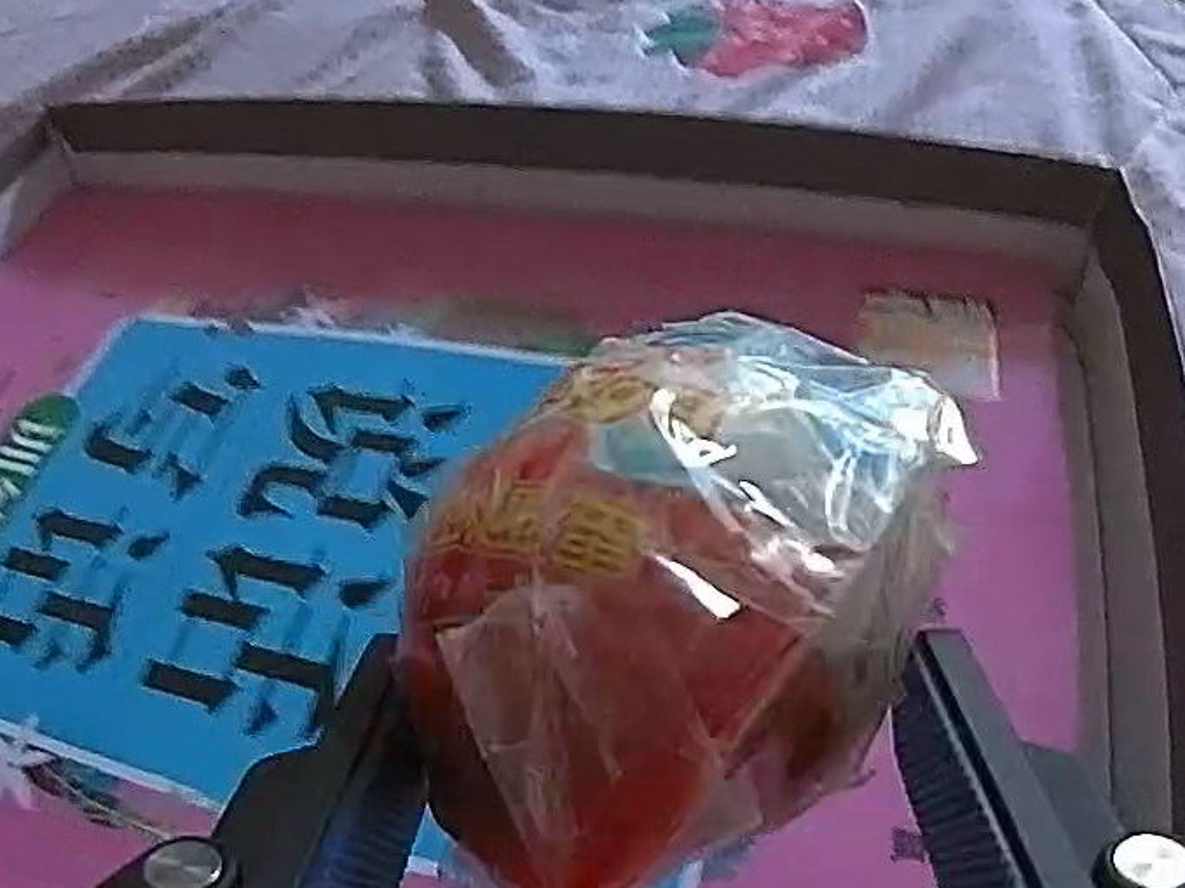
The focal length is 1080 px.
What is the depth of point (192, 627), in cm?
18.2
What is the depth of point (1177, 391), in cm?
18.0
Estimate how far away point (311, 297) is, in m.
0.25
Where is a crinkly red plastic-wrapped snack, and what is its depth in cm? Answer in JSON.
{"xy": [667, 646], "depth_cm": 8.2}
